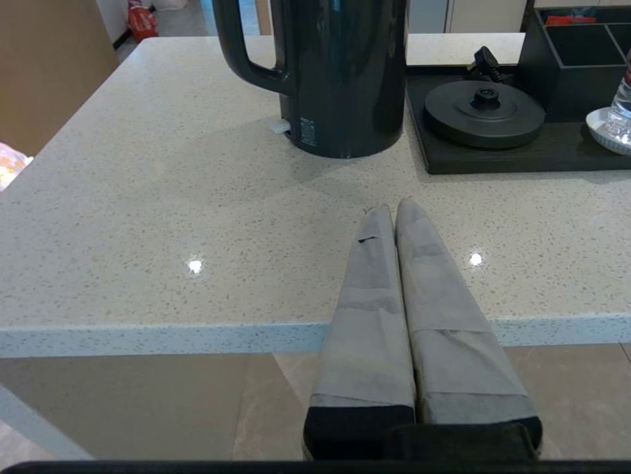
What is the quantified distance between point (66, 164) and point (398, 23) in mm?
378

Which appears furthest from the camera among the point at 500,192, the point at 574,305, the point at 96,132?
the point at 96,132

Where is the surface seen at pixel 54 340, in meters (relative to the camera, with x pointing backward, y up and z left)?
(-0.337, -0.079, 0.196)

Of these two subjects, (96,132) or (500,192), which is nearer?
(500,192)

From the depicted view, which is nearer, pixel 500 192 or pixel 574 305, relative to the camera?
pixel 574 305

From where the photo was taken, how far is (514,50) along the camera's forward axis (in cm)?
62.6

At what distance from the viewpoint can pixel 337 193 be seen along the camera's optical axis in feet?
1.374

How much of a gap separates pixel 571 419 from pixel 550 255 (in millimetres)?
947

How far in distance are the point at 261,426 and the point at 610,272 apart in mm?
979

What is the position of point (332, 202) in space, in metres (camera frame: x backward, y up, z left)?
(-0.411, 0.033, -0.017)

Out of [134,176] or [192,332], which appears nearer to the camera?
[192,332]

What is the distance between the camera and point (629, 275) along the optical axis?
0.327 meters

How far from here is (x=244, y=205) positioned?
0.415m

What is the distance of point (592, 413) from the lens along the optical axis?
3.404 ft

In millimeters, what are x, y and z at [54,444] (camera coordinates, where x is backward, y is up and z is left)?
(-482, -226, 283)

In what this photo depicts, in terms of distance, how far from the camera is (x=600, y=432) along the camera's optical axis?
1.004 metres

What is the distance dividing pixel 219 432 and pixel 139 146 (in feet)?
2.340

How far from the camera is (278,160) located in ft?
1.523

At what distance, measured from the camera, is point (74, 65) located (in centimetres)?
166.3

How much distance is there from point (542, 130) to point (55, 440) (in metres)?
0.641

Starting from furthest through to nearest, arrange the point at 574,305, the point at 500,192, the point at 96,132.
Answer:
the point at 96,132, the point at 500,192, the point at 574,305

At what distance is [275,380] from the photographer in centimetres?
119.4

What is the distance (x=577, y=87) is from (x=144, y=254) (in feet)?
1.575
